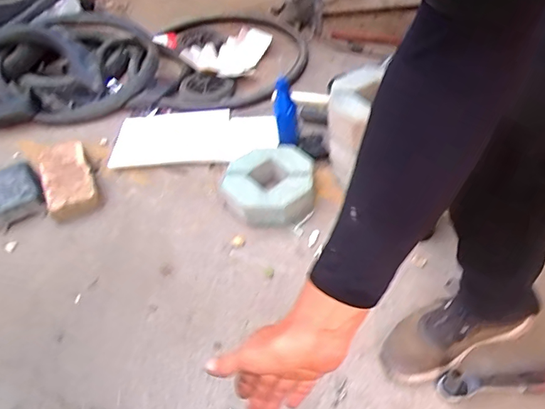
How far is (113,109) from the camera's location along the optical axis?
4.061ft

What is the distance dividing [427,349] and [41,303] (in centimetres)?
71.0

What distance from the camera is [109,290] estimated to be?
2.842 feet

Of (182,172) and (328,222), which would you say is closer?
(328,222)

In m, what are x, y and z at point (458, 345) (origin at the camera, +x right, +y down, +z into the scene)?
(0.292, 0.221, 0.650)

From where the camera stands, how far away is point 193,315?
815 millimetres

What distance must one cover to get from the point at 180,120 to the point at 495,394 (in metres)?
0.968

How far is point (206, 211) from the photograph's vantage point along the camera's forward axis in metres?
0.992

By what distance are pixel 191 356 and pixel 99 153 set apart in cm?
59.8

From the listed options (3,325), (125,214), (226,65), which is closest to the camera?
(3,325)

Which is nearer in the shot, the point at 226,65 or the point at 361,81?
the point at 361,81

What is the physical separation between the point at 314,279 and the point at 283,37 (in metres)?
1.251

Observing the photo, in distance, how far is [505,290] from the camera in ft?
1.982

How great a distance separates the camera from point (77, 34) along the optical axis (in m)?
1.320

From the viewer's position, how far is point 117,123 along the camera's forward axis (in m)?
1.179

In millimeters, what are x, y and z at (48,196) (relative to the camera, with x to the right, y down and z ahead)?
(-482, -17, 973)

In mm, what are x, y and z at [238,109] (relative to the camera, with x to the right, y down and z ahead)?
(-93, -266, 1209)

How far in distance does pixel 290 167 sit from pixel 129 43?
77.9 centimetres

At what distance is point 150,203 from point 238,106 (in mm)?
393

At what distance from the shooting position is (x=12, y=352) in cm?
79.0

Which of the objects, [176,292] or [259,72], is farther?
[259,72]

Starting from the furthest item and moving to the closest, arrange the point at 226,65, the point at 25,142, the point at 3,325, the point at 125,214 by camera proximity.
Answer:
the point at 226,65 > the point at 25,142 > the point at 125,214 > the point at 3,325

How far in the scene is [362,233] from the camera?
334mm
